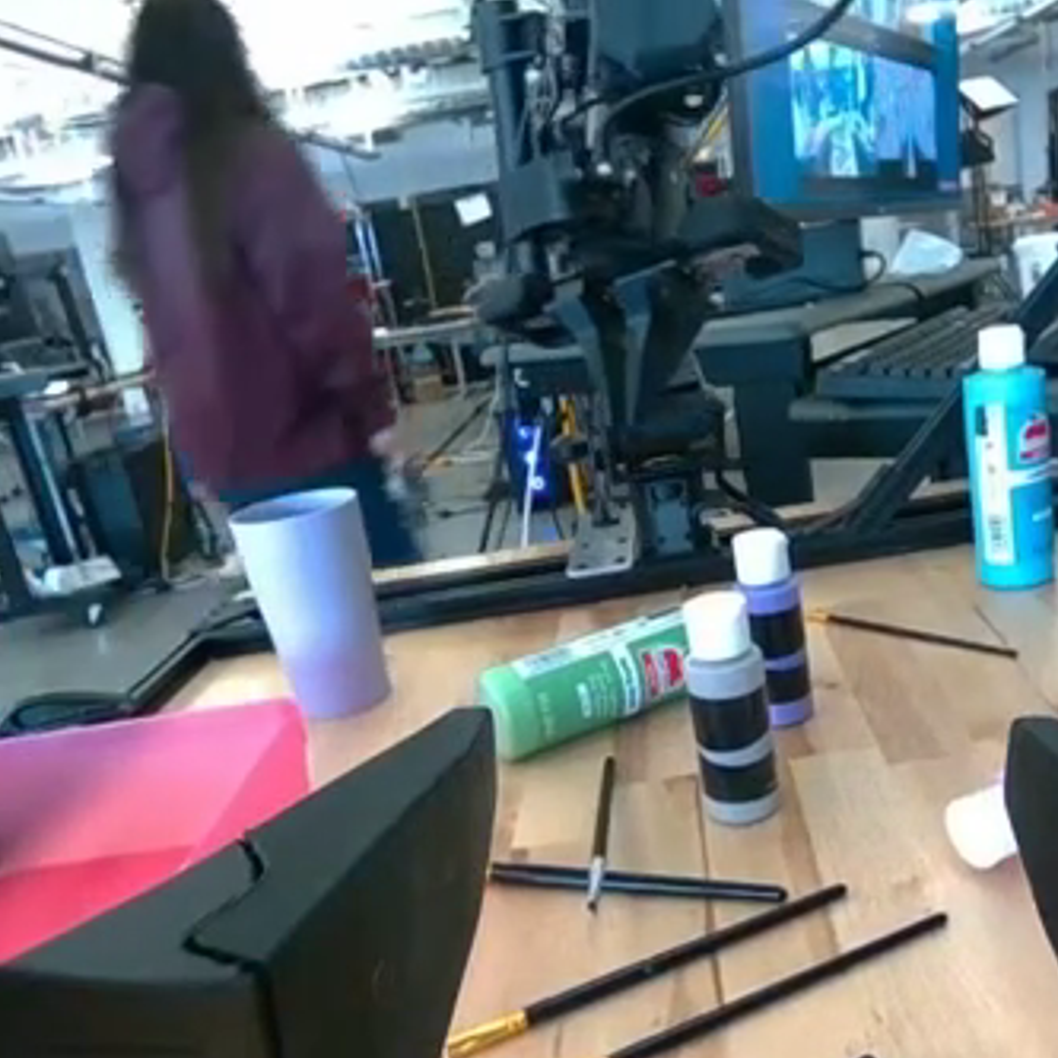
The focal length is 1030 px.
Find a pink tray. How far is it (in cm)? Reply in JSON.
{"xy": [39, 824], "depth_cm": 49.4}
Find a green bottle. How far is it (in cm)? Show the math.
Location: (598, 678)
Opposite edges: (574, 643), (603, 727)
Span in pixels = sqrt((603 - 574)^2 + (727 - 643)^2) = 89 px
Actual span: about 4.6 cm
Distance = focal length * actual span / span in pixels = 1030 * 4.6 / 89 = 53.2 cm
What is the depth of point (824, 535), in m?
0.72
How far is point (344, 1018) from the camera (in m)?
0.07
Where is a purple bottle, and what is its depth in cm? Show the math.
Location: (760, 548)
Opposite edges: (756, 532), (800, 721)
Span in pixels = sqrt((800 - 756)^2 + (721 - 532)^2) = 194 px
Actual span: about 9.9 cm
Distance = focal length * actual span / span in pixels = 1030 * 9.9 / 194 = 52.6 cm
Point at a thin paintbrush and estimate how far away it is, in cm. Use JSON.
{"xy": [621, 983], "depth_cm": 35.9}
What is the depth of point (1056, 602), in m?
0.60
